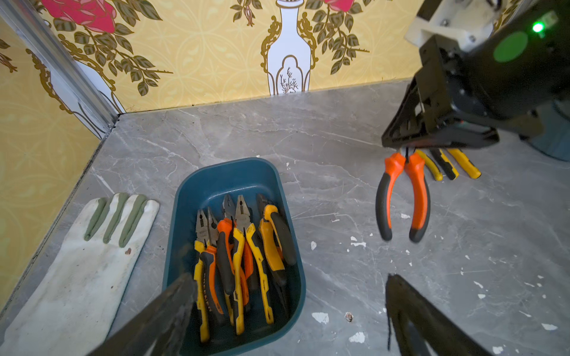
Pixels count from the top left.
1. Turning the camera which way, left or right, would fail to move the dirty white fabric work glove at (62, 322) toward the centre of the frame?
right
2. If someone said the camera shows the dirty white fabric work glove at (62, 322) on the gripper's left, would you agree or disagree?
agree
